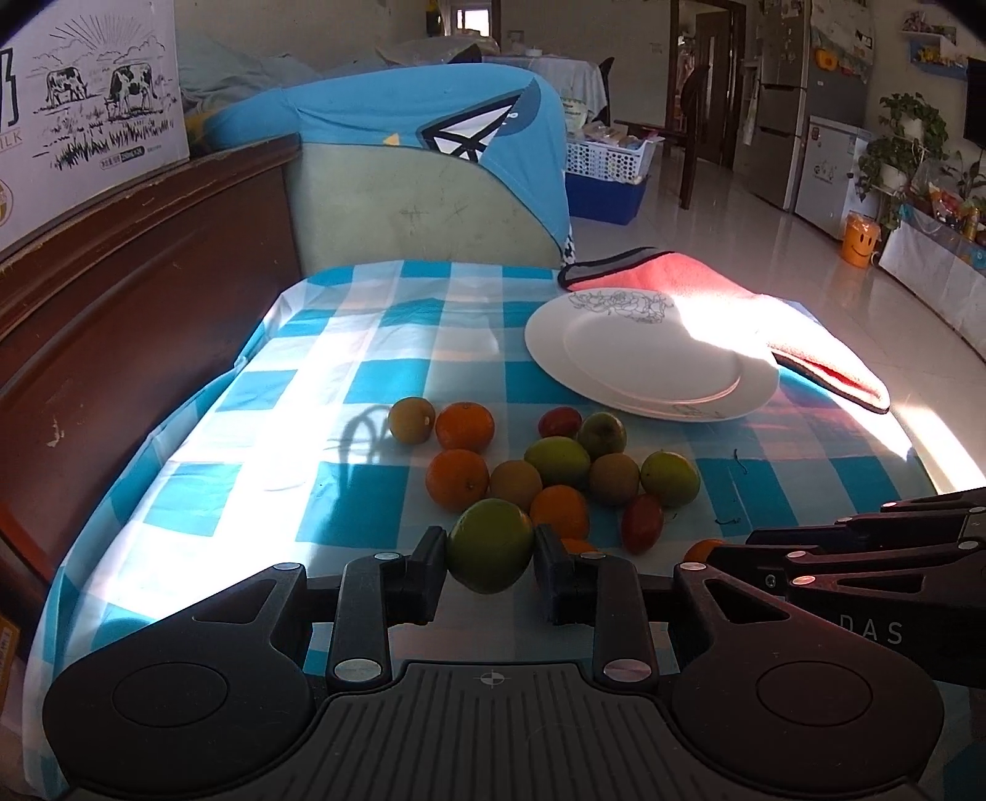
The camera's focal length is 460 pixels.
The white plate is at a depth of 34.9 cm.
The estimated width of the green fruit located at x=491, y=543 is 2.6 cm.
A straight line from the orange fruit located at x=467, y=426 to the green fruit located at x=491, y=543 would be 12.5 cm long.
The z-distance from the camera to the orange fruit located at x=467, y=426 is 25.7 cm.
